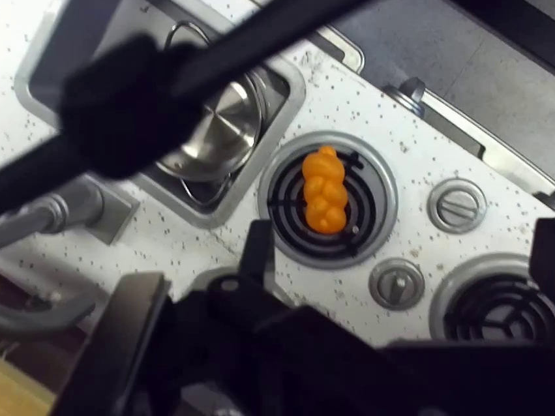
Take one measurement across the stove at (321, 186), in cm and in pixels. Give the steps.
Actual size ≈ 13.4 cm
Endpoints: (295, 139), (363, 260)
Apparent size = √((363 - 295)² + (260 - 139)²) = 139 px
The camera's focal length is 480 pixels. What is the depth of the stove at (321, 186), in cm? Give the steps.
Distance = focal length · actual size / apparent size = 480 · 13.4 / 139 = 46.3 cm
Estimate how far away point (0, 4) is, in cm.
46.7
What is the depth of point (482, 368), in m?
0.089
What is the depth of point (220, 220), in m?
0.475
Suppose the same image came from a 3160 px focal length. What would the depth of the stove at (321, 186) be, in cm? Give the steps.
Distance = focal length · actual size / apparent size = 3160 · 13.4 / 139 = 304.6 cm
